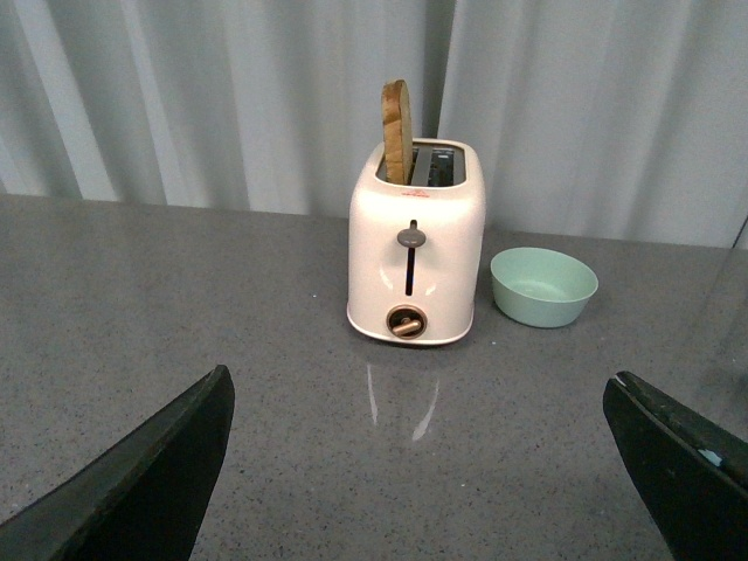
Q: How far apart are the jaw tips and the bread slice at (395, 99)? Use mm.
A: The fingertips are 393 millimeters from the bread slice at (395, 99).
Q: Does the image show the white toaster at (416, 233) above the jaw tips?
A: Yes.
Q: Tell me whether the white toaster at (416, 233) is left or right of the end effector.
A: My answer: right.
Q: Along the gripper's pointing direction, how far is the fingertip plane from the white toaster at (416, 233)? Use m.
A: 0.282 meters from the fingertips.
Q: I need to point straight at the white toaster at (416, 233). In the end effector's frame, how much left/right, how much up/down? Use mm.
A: In the gripper's own frame, pointing the fingers straight at the white toaster at (416, 233) calls for a shift of 27 millimeters to the right and 86 millimeters down.
